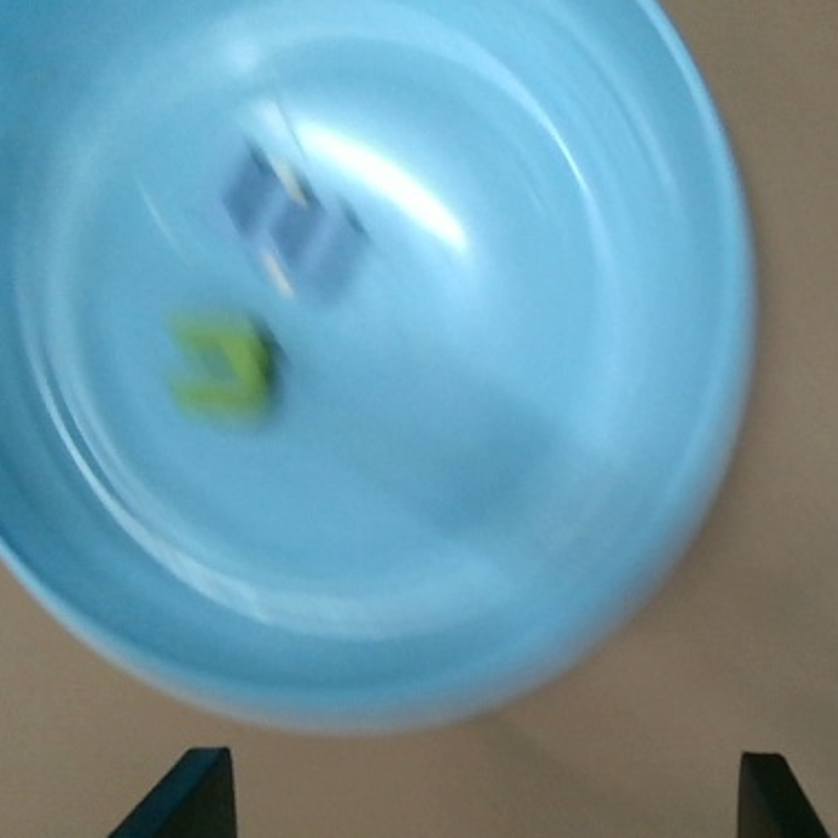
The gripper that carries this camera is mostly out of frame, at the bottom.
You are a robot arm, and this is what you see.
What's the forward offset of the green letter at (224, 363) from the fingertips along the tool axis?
Approx. 2.2 inches.

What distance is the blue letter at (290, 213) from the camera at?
Approx. 8.0 inches.

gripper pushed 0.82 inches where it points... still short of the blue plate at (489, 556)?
Yep.

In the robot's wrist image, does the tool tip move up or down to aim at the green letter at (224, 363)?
Up.

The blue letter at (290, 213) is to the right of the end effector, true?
Nope.

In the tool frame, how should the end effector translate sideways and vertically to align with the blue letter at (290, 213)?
Left 1.9 inches; up 4.8 inches.

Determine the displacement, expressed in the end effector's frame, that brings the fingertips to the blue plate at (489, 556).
Left 0.1 inches; up 1.5 inches; forward 2.0 inches.

